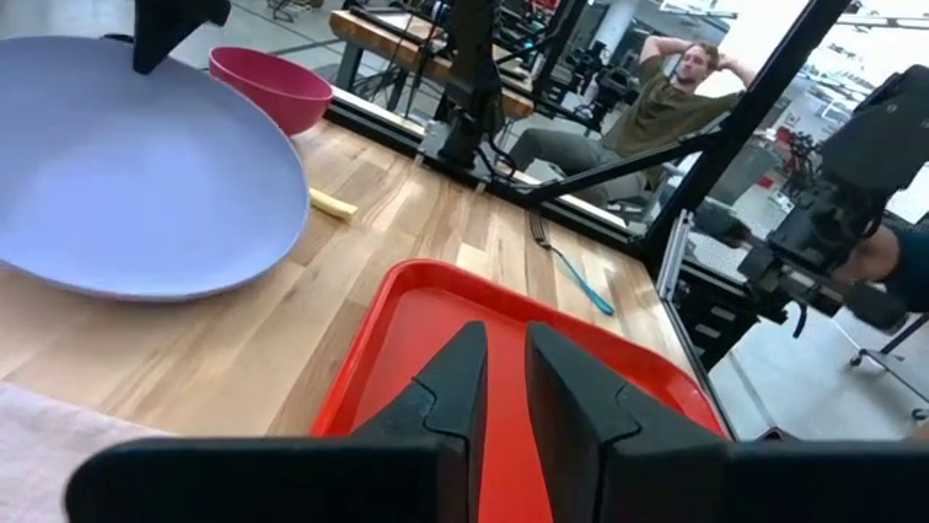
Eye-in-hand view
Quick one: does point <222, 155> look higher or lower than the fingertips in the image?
Higher.
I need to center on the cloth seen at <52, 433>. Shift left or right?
Left.
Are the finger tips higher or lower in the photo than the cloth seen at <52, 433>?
Higher.
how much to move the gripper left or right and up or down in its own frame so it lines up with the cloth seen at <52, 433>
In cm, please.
Left by 22.0 cm and down by 10.5 cm.
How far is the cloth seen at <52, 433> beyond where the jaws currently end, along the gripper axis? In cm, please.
9.5 cm.
